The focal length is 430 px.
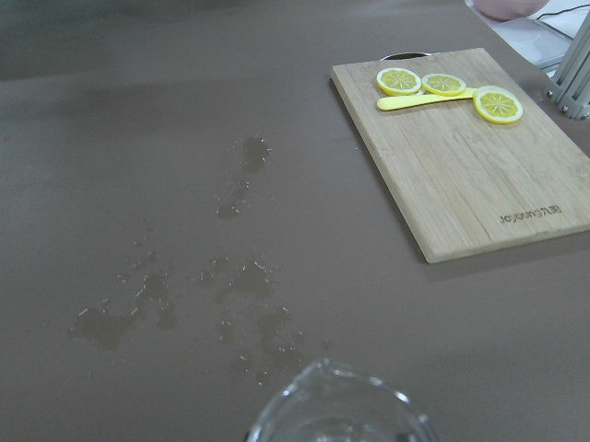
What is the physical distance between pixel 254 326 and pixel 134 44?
50.3 cm

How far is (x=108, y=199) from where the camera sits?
17.93 inches

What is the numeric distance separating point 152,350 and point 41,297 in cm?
11.8

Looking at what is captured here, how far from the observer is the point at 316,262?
41.2cm

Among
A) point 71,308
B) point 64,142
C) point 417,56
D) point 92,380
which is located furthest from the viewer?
point 417,56

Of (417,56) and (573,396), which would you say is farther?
(417,56)

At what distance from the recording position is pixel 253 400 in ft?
1.087

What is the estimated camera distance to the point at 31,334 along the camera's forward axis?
359mm

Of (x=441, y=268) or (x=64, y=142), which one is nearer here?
(x=441, y=268)

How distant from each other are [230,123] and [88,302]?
27.1cm

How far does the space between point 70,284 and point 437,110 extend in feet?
1.493

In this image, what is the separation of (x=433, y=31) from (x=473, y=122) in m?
0.252

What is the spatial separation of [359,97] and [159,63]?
11.68 inches

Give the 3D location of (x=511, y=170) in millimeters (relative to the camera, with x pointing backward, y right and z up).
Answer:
(-473, 239, 54)

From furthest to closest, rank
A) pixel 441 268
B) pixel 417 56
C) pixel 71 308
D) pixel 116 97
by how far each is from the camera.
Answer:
1. pixel 417 56
2. pixel 116 97
3. pixel 441 268
4. pixel 71 308

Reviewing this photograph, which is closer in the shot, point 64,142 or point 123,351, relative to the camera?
point 123,351

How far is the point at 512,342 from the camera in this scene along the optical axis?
14.43 inches

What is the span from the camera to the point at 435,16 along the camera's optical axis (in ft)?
2.387

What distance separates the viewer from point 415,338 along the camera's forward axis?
36.6cm

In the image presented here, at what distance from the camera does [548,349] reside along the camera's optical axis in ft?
1.190

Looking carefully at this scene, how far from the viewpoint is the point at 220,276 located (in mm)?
400

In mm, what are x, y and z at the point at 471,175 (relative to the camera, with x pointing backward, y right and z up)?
(-466, 192, 48)

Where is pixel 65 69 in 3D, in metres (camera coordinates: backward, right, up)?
(-0.605, -0.327, 0.214)
